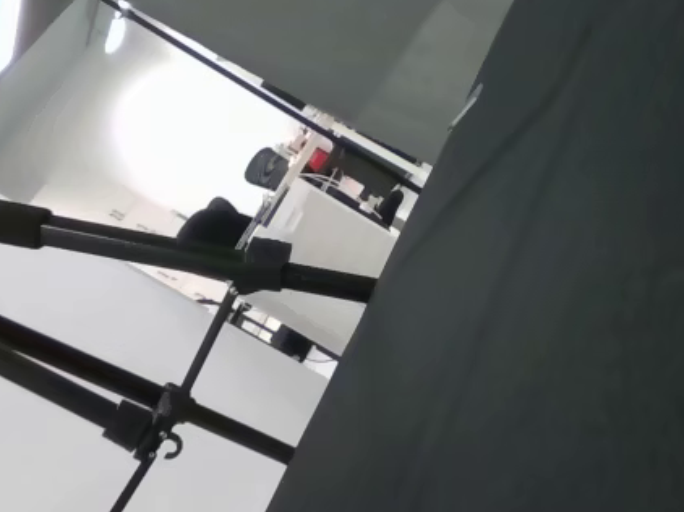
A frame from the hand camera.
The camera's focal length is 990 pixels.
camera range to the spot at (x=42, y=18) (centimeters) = 567
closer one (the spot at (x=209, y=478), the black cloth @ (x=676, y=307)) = black cloth @ (x=676, y=307)
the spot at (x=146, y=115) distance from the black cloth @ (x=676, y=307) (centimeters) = 564
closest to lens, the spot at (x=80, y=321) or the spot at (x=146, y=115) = spot at (x=80, y=321)
